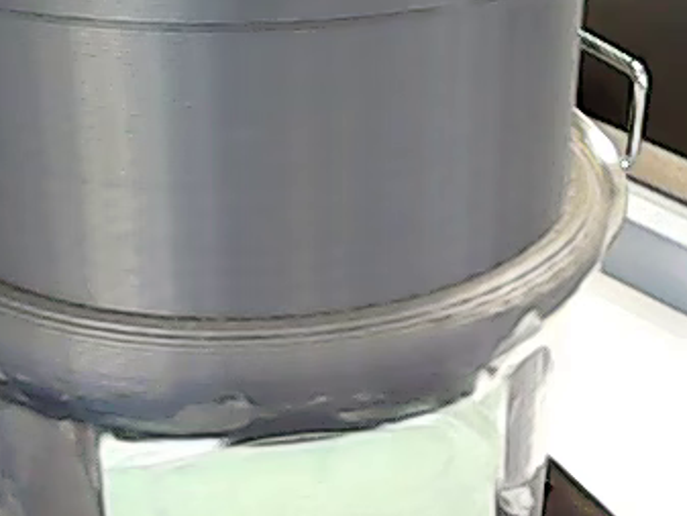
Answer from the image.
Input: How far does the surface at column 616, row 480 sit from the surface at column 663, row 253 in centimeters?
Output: About 5.3 cm
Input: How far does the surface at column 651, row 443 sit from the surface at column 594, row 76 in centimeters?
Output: About 34.4 cm
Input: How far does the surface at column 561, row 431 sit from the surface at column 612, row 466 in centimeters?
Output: About 1.1 cm
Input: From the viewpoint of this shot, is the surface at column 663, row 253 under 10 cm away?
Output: No
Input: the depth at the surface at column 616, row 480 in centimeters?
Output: About 20.8 cm
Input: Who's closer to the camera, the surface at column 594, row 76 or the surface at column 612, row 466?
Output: The surface at column 612, row 466
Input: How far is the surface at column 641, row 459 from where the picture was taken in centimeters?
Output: About 21.2 cm
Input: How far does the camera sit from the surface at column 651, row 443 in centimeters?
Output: About 21.5 cm
